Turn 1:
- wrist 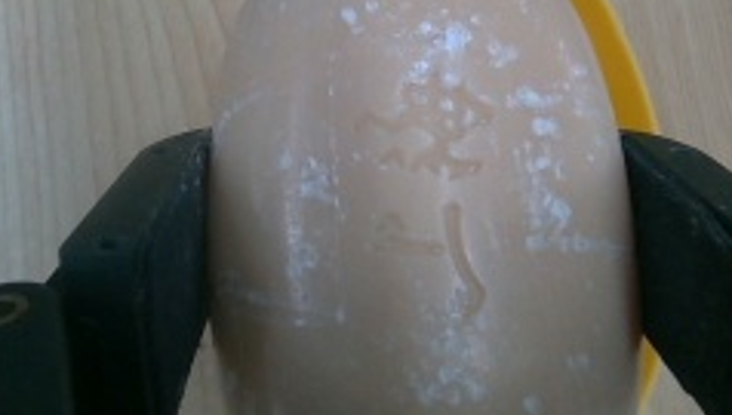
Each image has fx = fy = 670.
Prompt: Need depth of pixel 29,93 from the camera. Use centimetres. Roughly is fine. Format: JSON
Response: {"answer_cm": 18}

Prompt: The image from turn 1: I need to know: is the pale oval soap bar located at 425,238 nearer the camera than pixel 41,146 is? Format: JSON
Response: {"answer": true}

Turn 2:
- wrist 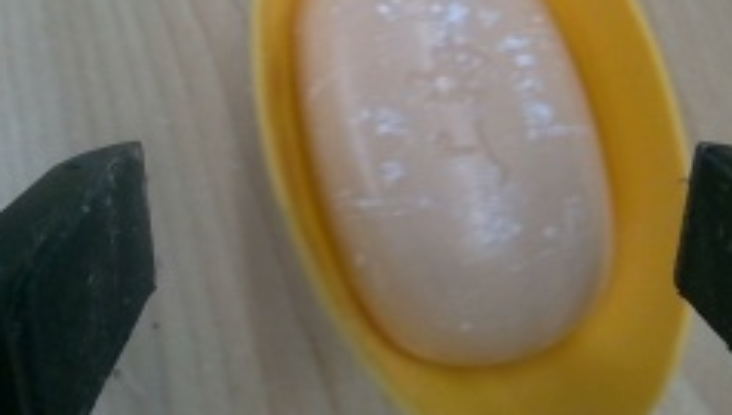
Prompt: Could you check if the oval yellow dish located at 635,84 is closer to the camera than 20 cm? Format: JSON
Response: {"answer": true}

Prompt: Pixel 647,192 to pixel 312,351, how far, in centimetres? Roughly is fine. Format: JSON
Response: {"answer_cm": 9}

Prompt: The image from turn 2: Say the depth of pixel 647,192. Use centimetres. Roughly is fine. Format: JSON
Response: {"answer_cm": 14}

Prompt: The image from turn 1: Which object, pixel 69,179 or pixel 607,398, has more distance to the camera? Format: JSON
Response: {"answer": "pixel 69,179"}

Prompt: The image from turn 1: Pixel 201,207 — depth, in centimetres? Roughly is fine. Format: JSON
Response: {"answer_cm": 8}

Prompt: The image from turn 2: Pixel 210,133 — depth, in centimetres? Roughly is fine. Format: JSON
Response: {"answer_cm": 18}

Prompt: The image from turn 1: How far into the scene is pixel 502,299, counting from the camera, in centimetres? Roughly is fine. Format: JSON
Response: {"answer_cm": 7}

